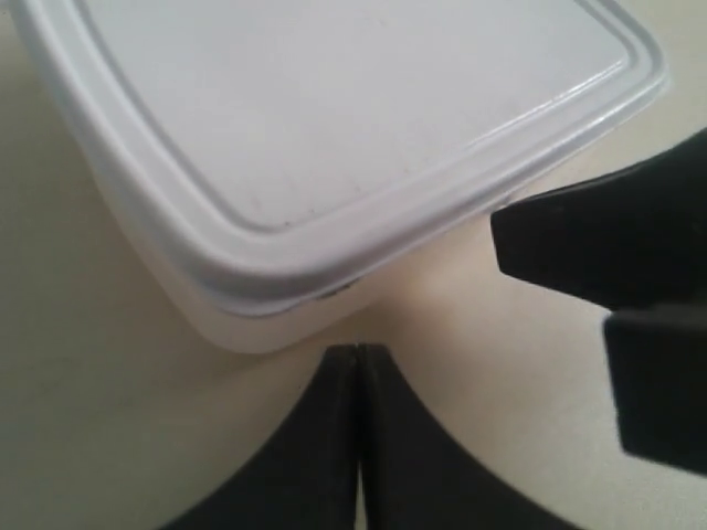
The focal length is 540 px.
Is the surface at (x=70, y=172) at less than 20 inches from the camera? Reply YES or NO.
YES
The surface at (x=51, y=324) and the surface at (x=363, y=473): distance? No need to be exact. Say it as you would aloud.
Four inches
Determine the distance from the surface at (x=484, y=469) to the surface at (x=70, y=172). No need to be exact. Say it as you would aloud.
Seven inches
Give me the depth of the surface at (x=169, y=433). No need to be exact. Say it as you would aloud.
Six inches
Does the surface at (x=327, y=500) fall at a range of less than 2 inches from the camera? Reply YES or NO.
NO
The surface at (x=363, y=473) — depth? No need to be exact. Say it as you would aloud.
Four inches
